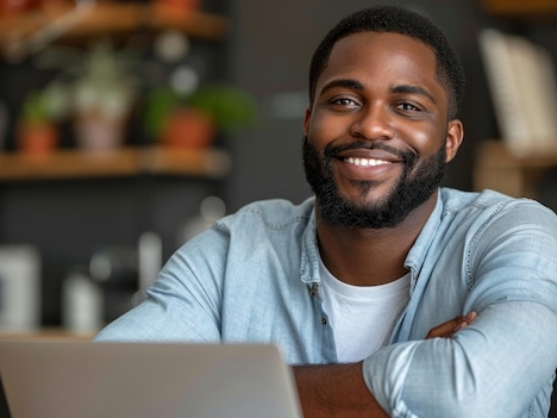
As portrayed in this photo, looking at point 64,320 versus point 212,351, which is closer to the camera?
point 212,351

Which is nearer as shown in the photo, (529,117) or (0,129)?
(529,117)

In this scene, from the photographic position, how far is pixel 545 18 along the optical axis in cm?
429

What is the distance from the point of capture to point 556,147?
4052mm

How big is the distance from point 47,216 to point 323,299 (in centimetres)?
362

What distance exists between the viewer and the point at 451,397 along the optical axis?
149 cm

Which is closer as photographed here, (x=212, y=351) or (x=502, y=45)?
(x=212, y=351)

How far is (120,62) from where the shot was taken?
16.4ft

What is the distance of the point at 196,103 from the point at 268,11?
484mm

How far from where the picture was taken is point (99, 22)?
15.8ft

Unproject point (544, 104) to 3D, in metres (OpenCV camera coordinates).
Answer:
(0.88, -0.35, 4.13)

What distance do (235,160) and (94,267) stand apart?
2.41 ft

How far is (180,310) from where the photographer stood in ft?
6.36

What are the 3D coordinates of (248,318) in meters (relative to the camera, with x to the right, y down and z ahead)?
(-0.05, 0.17, 1.96)

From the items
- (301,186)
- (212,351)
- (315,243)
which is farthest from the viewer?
(301,186)

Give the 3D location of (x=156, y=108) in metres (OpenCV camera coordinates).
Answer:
(-0.45, -0.37, 4.61)

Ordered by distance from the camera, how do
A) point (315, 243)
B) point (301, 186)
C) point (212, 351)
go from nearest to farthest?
point (212, 351), point (315, 243), point (301, 186)

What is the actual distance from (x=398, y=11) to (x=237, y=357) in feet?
2.50

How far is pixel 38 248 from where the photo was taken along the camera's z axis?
5374 mm

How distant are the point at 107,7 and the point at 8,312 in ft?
4.26

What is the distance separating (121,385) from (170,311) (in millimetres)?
500

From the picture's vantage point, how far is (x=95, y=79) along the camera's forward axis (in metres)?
4.85

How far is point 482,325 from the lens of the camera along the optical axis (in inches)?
61.3
